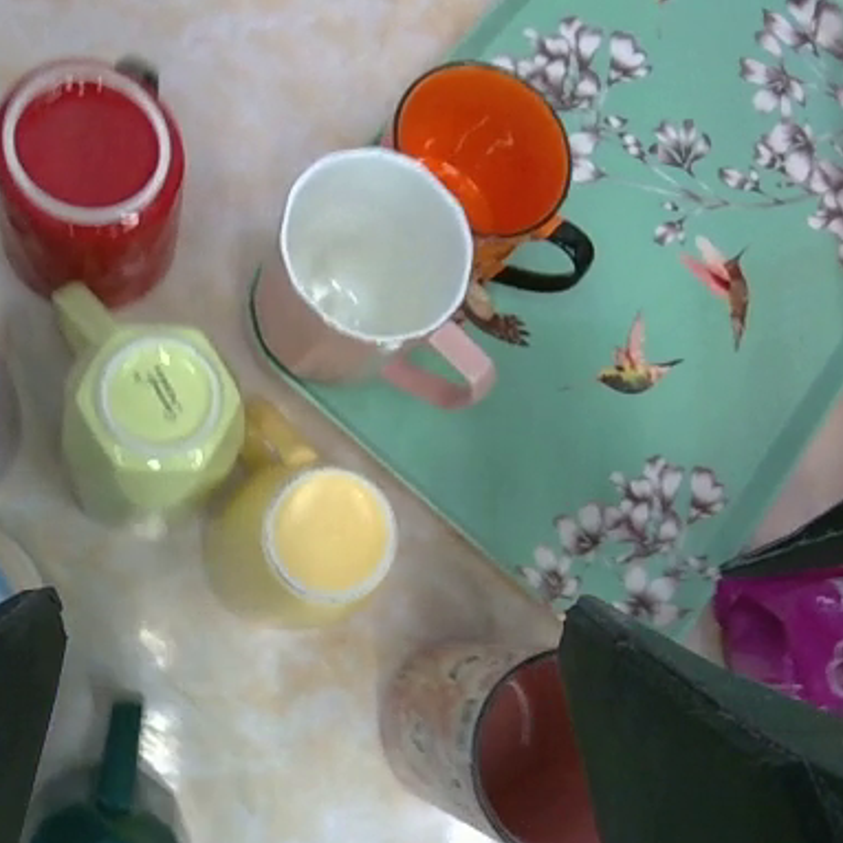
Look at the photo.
Q1. Suppose a sheet of paper hides the photo's right half. Would most of the black handle at (568, 236) be hidden?
A1. yes

Q2. Rotate this picture by 180°. Which side is the mug at (364, 280) on relative to the black handle at (568, 236), left or right?
A2. right

